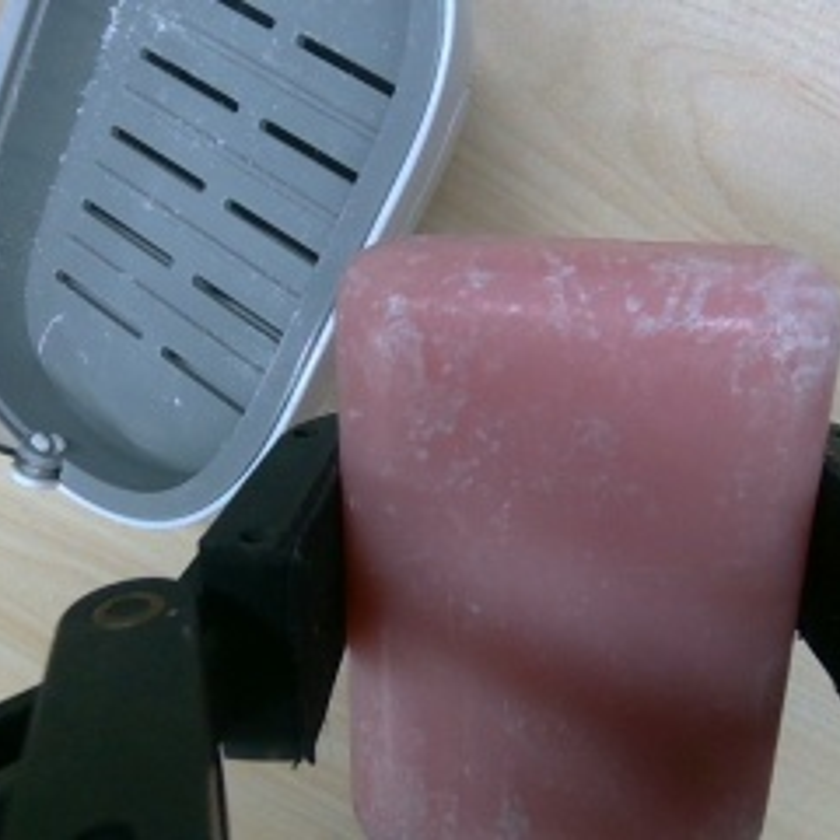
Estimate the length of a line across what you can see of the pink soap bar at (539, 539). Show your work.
Physical span ≈ 4.8 cm
Endpoints: (351, 539), (803, 539)
Span in pixels = 803 - 351 = 452 px
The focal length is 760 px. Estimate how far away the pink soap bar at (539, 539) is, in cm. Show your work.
Distance from the camera = focal length * physical span / span in pixels = 760 * 4.8 / 452 = 8.1 cm
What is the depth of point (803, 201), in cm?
17.0
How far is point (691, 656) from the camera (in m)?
0.081
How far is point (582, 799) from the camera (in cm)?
8.5
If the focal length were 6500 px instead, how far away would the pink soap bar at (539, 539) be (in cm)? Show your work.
Distance from the camera = focal length * physical span / span in pixels = 6500 * 4.8 / 452 = 69.0 cm
